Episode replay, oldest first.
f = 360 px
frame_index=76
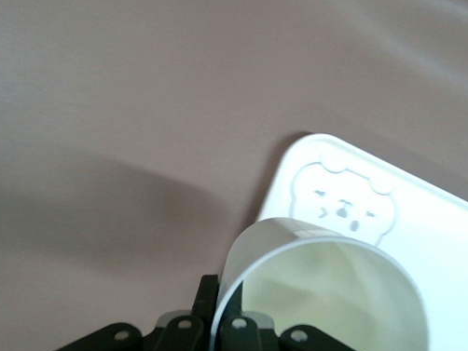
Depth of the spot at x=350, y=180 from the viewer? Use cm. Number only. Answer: 29.2
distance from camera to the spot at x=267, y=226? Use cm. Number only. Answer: 20.3
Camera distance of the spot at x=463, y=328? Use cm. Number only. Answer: 33.2
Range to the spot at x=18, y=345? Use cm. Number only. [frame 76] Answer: 24.7
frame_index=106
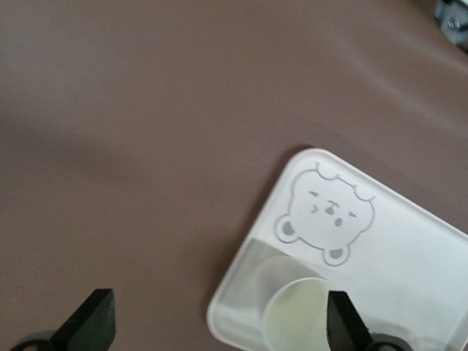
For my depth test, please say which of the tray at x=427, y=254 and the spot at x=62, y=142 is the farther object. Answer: tray at x=427, y=254
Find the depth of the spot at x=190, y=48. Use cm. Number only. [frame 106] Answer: 33.3
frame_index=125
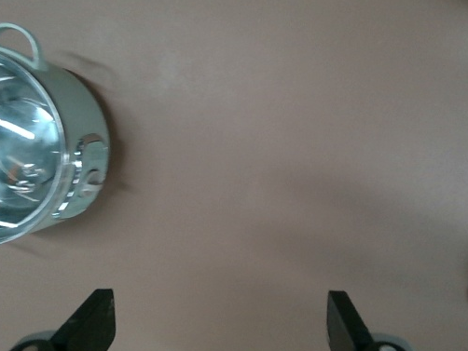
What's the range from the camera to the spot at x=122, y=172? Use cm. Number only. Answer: 56.5
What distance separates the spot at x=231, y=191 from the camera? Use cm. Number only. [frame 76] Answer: 27.4
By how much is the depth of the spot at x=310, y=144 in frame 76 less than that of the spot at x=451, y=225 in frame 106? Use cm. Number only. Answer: 12.5
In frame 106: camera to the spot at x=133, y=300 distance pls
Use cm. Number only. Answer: 35.6
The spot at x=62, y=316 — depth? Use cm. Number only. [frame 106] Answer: 34.6
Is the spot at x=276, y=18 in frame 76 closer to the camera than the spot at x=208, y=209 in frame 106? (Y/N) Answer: Y
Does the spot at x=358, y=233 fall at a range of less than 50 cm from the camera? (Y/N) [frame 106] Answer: Y
